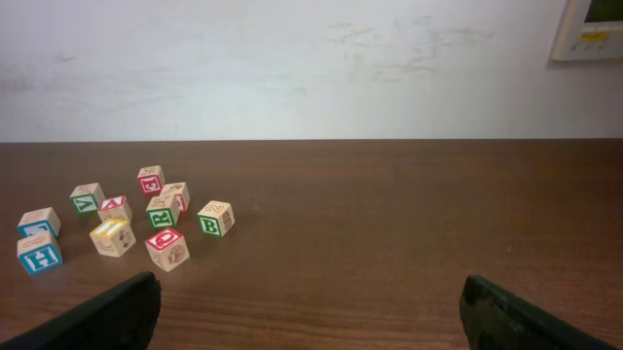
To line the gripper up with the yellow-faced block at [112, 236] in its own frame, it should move 22 cm to the left and 14 cm down.
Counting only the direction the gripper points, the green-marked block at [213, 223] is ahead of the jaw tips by 24 cm.
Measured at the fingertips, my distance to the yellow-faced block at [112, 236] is 34 cm.
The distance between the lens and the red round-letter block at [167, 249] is 33 cm.
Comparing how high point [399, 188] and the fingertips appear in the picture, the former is higher.
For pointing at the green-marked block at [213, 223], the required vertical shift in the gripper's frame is down.
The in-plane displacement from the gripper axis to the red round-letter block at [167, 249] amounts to 15 cm to the left and 14 cm down.
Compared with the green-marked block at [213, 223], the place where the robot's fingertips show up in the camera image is lower.
